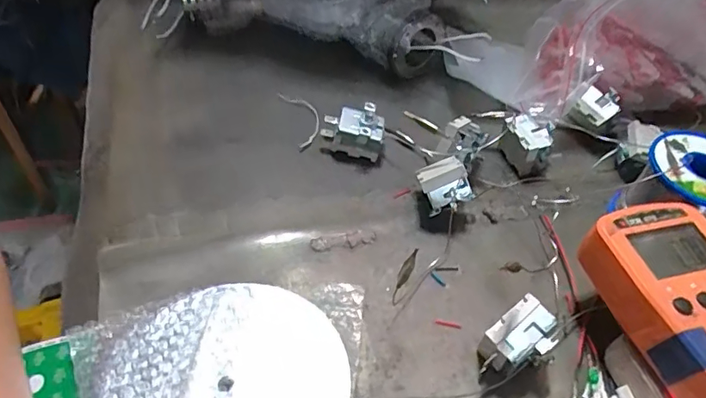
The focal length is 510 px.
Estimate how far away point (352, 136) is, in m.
0.368
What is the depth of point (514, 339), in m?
0.260
